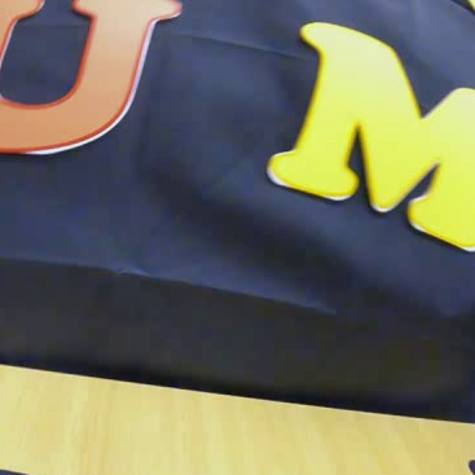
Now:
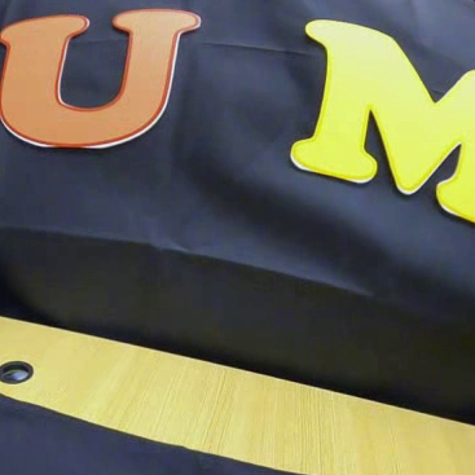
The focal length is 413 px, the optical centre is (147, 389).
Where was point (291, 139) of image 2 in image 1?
[271, 151]
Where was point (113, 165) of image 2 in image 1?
[60, 175]
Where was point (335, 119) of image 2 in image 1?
[320, 133]
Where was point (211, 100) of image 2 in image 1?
[183, 101]
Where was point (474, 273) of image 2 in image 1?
[436, 288]
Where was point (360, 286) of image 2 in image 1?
[326, 305]
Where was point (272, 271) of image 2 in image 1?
[238, 293]
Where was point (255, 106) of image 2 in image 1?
[233, 111]
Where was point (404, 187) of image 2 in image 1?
[380, 204]
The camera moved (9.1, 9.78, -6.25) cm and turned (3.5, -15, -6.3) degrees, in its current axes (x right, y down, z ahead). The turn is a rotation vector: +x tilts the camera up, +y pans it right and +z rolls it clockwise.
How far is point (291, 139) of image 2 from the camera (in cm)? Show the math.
Same point in image 1: (271, 151)
Lens distortion: too large to triangulate
Depth ≈ 42.6 cm
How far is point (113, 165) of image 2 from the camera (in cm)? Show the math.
Same point in image 1: (60, 175)
Lens distortion: too large to triangulate
Depth ≈ 51.1 cm
